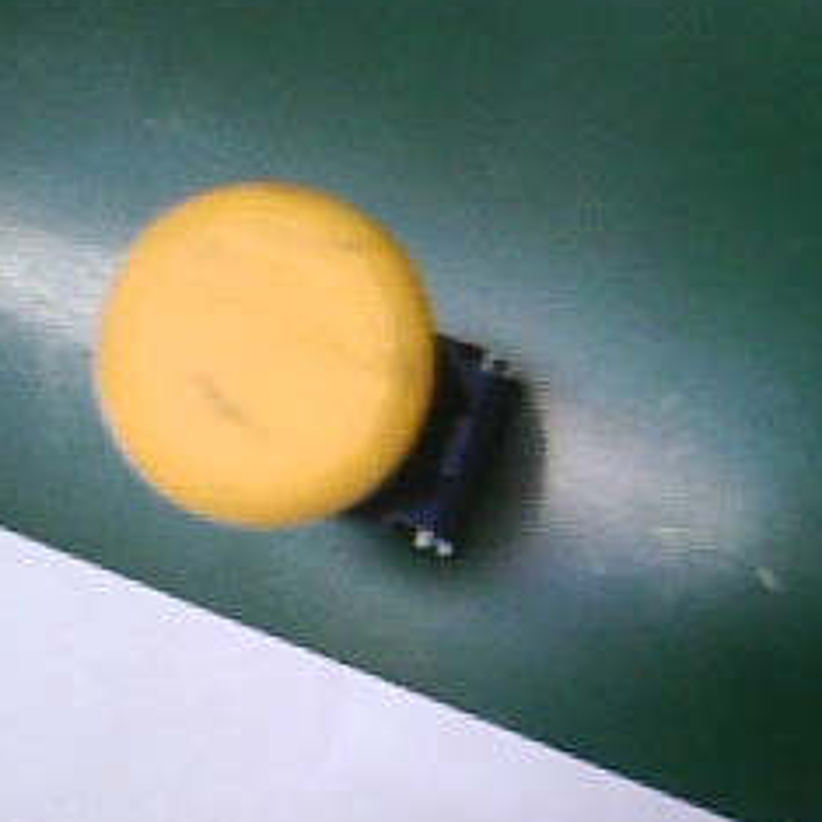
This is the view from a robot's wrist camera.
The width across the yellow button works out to 37 millimeters.
